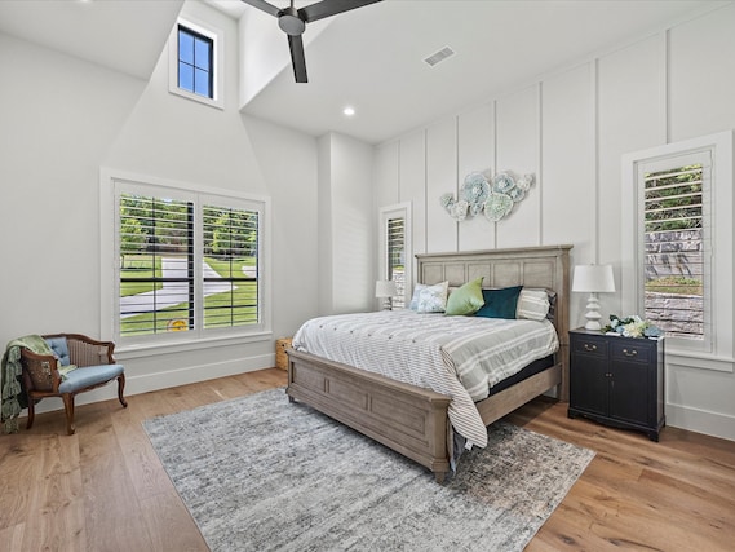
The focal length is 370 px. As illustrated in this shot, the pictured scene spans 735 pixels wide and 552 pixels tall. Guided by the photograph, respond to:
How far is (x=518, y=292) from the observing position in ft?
12.1

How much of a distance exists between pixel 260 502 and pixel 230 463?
55 cm

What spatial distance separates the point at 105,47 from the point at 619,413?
18.4 feet

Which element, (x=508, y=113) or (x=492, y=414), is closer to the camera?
(x=492, y=414)

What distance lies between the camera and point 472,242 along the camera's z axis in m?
4.51

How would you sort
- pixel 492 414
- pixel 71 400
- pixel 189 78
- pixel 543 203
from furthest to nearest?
pixel 189 78 → pixel 543 203 → pixel 71 400 → pixel 492 414

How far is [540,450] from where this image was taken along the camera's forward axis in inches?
101

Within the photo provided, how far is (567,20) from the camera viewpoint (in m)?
3.00

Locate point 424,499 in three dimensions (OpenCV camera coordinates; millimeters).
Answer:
(319, 1244, 2023)

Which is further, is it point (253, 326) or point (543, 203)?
point (253, 326)

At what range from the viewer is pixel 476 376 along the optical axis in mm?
2355

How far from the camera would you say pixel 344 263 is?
5.51 m

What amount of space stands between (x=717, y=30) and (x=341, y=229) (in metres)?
4.33

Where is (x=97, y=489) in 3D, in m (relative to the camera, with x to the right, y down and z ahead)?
(-1.59, 1.26, 2.22)

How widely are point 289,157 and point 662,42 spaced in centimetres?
430

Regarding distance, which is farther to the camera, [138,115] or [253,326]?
[253,326]

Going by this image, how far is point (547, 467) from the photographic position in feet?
7.66

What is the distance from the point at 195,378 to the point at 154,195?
7.04 feet

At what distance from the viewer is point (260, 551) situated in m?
1.67

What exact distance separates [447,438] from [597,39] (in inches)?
145

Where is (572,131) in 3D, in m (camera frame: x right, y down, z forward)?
(2.08, -1.46, 3.62)

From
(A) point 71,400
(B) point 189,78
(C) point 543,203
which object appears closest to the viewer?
(A) point 71,400

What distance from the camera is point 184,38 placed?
4.50 metres
